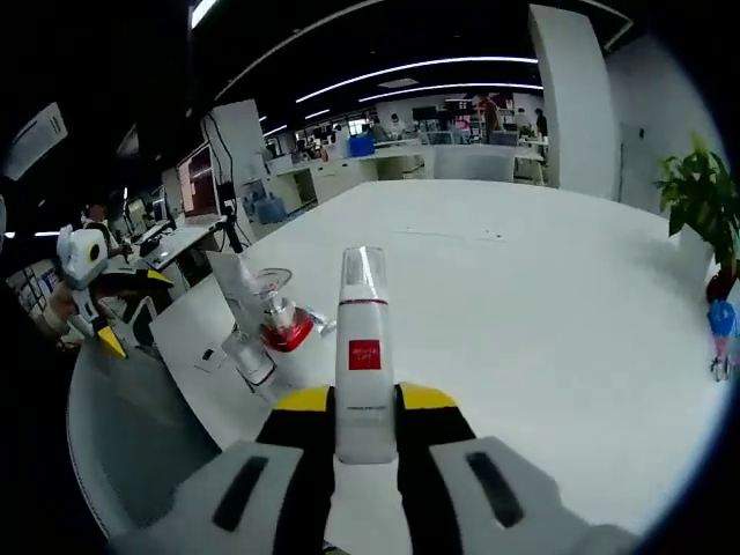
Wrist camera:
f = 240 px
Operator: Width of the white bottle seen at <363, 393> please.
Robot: Approx. 2.5 centimeters
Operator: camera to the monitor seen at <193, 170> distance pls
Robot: Approx. 58.8 centimeters
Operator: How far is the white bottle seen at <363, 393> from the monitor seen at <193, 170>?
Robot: Approx. 84.7 centimeters
